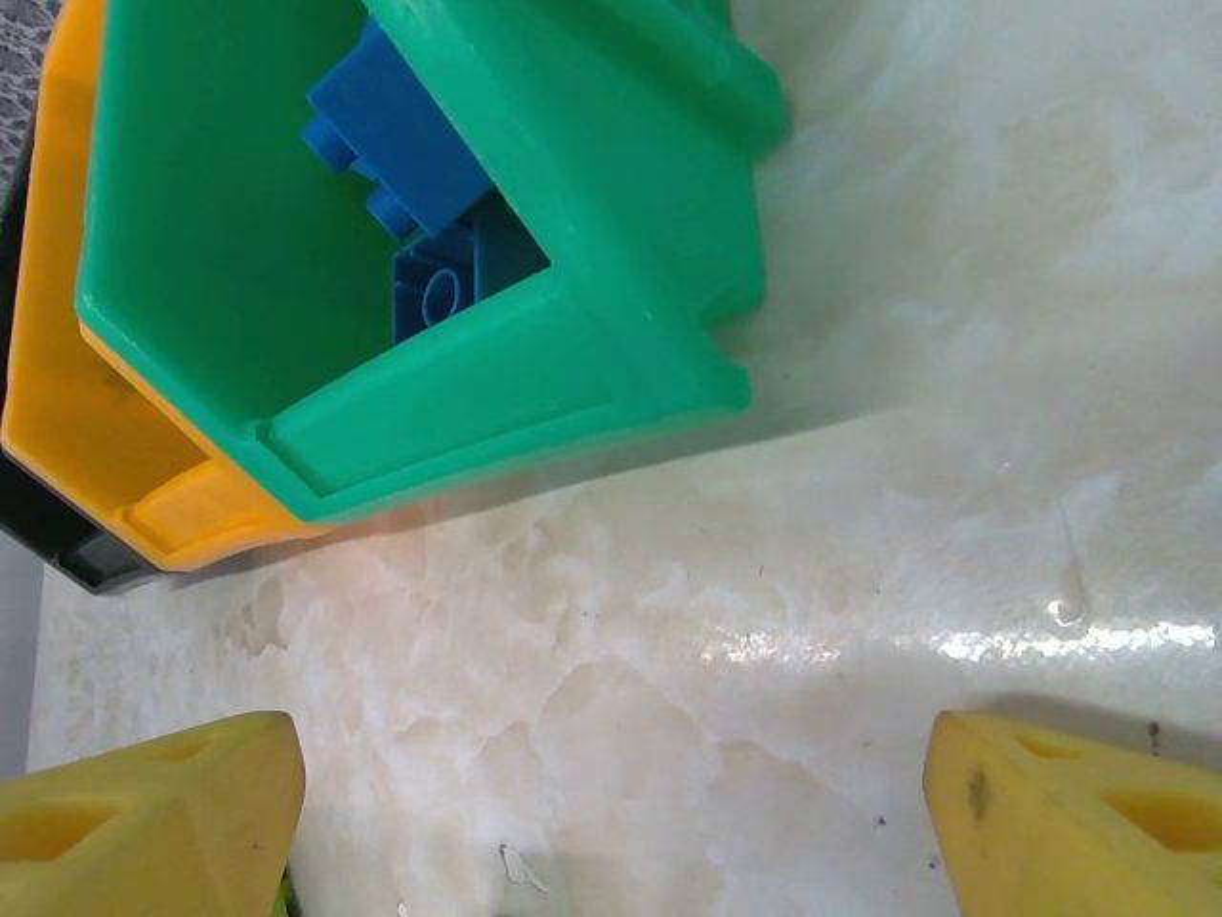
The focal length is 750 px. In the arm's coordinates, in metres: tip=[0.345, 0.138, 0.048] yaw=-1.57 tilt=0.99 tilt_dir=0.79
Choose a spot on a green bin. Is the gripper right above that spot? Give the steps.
Green bin: at (480, 409)
Spot straight below the gripper: (788, 717)
Gap right in the picture ~ -0.030 m
Gap up in the picture ~ 0.049 m
Picture right, in the arm's axes = (cos(yaw), sin(yaw)) = (cos(-1.57), sin(-1.57)) = (0.001, -1.000)
Picture up, in the arm's axes = (-sin(yaw), cos(yaw)) = (1.000, 0.001)
Move = gap right * picture right + gap up * picture up = -0.030 * (0.001, -1.000) + 0.049 * (1.000, 0.001) = (0.049, 0.030) m
New position = tip + move = (0.345, 0.138) + (0.049, 0.030) = (0.394, 0.168) m
Length of the move = sqrt(0.049**2 + 0.030**2) = 0.057 m
Lined up (within 0.02 m)? 0.057 >= 0.02, so no
